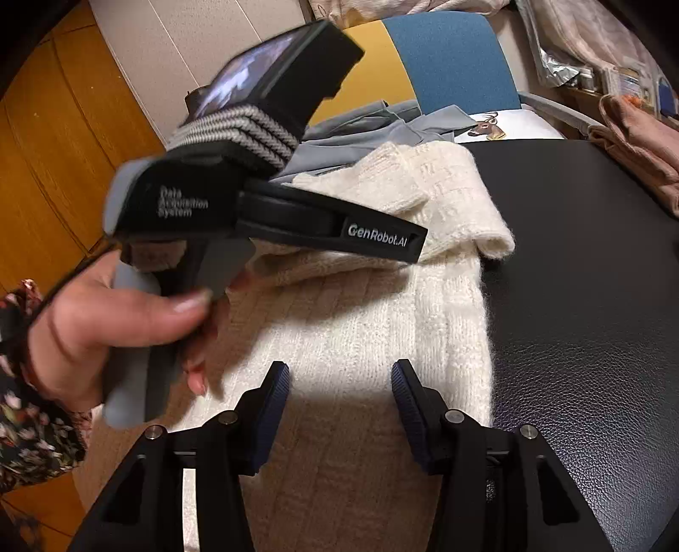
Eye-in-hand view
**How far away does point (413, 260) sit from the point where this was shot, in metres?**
Depth: 0.130 metres.

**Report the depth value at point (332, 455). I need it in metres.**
Around 0.112 metres.

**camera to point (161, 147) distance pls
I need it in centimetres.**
108.0 centimetres.

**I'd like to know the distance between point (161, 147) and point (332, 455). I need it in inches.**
Straight line: 67.1 inches.

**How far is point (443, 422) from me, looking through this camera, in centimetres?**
Its depth is about 7.3 centimetres.

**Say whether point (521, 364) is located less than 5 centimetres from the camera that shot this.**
No

